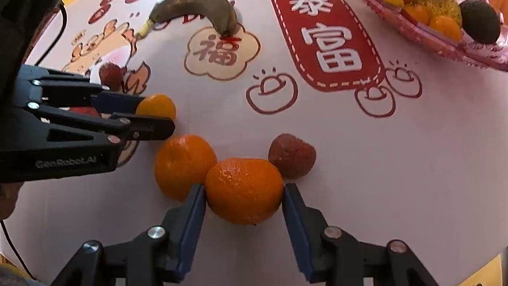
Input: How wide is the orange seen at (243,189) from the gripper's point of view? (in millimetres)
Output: 39 millimetres.
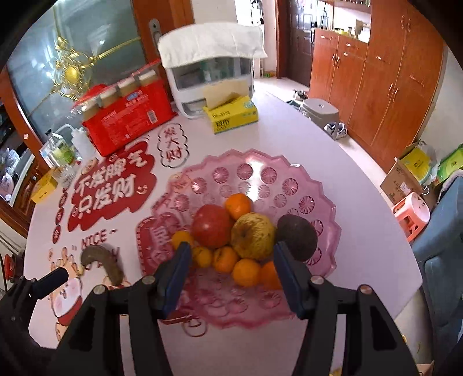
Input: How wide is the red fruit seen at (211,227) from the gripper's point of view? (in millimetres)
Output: 55 millimetres.
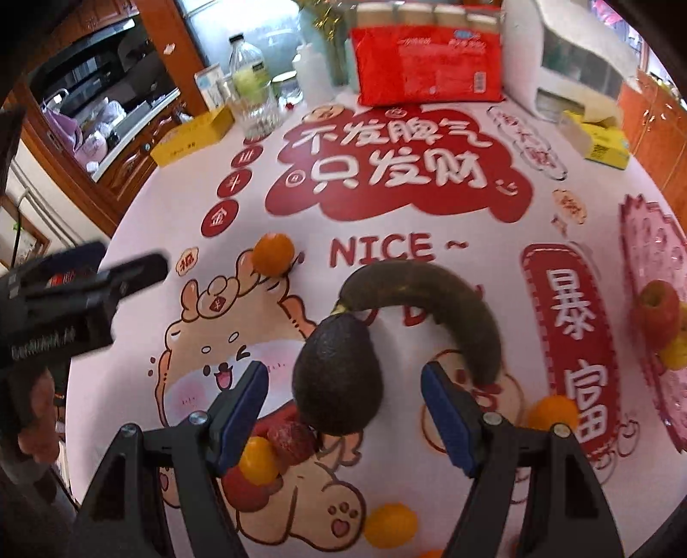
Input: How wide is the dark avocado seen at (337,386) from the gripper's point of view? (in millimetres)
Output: 54 millimetres.
